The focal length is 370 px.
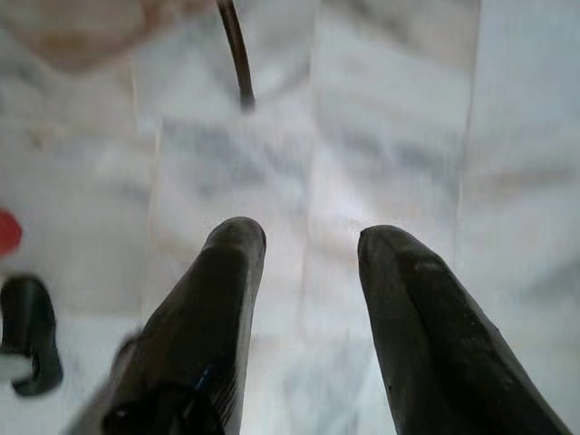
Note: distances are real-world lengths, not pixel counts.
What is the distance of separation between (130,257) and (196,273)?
60.4 centimetres

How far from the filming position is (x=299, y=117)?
2.117ft

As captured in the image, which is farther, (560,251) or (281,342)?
(560,251)

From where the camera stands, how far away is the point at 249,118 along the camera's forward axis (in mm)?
636

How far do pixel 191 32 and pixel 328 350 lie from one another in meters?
0.604

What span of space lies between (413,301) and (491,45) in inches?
32.81

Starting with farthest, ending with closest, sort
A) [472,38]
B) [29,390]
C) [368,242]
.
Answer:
[472,38] → [29,390] → [368,242]

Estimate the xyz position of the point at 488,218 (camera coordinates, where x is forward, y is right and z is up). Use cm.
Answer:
(69.3, 38.1, -1.2)

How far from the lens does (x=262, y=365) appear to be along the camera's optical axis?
0.639 m

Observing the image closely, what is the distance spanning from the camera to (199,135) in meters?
0.628

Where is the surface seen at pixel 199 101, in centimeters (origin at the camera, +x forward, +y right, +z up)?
(62.8, -15.1, 19.1)

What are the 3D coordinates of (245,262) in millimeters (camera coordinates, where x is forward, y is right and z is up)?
(73, -8, -10)

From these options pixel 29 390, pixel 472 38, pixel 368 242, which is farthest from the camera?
pixel 472 38

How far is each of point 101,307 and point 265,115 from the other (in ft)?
1.401

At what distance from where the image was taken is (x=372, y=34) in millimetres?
666

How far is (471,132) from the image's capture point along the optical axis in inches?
27.22

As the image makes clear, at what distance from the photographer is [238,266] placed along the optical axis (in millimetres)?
70

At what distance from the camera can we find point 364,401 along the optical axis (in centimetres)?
65.9

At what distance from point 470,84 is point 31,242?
2.729 feet

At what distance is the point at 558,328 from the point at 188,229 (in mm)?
771

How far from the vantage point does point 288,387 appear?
0.644m

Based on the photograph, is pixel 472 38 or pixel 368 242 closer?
pixel 368 242
